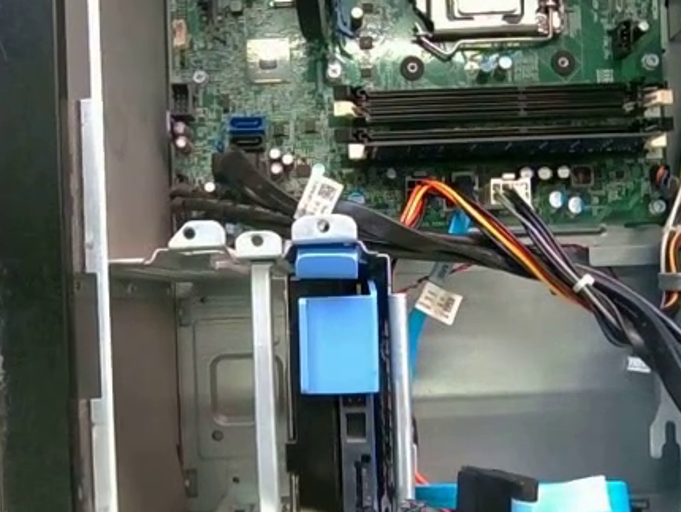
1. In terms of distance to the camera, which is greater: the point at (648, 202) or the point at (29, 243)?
The point at (648, 202).
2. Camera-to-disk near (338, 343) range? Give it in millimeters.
167 millimeters.
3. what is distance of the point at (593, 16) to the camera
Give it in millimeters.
318 millimeters.
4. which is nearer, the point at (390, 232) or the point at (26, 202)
The point at (26, 202).
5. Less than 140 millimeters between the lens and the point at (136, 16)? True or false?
False.
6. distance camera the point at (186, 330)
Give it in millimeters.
319 millimeters.
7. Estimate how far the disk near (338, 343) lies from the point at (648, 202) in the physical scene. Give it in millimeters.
217 millimeters.
